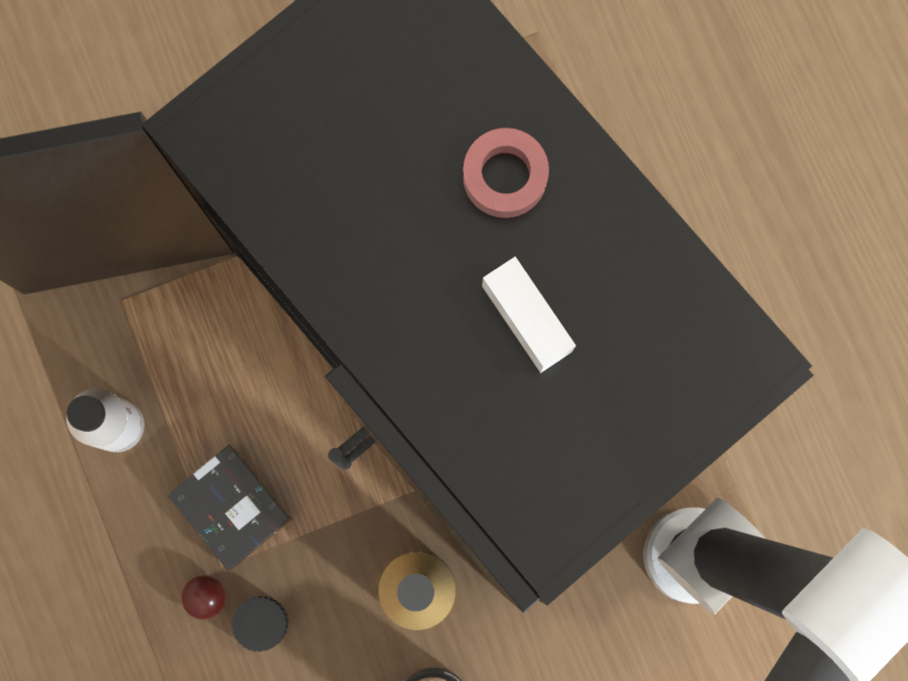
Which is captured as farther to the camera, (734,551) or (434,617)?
(434,617)

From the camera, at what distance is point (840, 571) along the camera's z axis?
3.114 feet

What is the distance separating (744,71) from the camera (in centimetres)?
226.8

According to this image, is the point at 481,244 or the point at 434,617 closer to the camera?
the point at 481,244

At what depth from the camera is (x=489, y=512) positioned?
1.021 m

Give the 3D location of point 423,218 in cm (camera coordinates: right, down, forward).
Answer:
(-2.0, -8.0, 104.6)

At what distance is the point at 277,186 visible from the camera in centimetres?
104.9

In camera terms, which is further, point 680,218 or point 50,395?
point 50,395

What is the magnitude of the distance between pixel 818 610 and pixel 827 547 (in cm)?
128.3

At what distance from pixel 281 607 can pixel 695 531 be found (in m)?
0.390

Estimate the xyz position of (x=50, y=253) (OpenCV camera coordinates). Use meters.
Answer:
(-0.341, -0.074, 1.343)

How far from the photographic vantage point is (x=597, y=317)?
3.406 ft

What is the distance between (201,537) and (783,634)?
53.5 centimetres

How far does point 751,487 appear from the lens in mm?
2191

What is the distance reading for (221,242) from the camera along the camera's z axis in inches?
56.40

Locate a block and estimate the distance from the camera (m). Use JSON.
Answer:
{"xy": [528, 314], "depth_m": 1.004}

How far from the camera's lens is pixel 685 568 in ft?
4.219

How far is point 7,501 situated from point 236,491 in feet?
2.834
